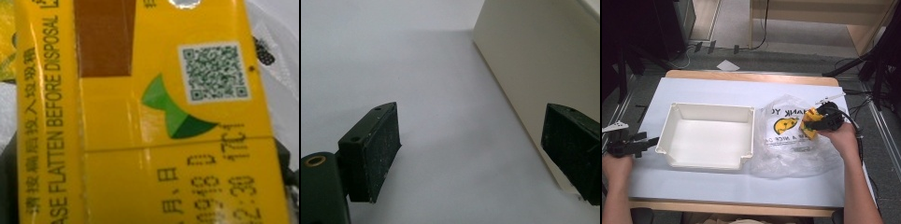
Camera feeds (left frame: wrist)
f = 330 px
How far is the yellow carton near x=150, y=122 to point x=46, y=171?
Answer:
2.3cm.
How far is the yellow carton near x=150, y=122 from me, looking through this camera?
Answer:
6.5cm.
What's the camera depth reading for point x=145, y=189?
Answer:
6.3cm.
